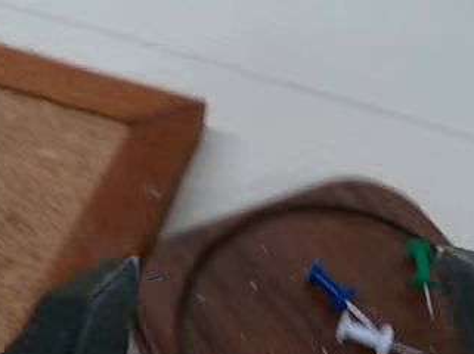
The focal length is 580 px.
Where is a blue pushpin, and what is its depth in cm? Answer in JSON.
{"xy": [340, 295], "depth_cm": 15.4}
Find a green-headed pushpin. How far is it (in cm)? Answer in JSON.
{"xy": [420, 248], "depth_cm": 16.7}
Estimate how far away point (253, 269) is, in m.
0.157
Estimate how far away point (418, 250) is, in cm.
16.7
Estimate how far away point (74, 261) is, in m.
0.148
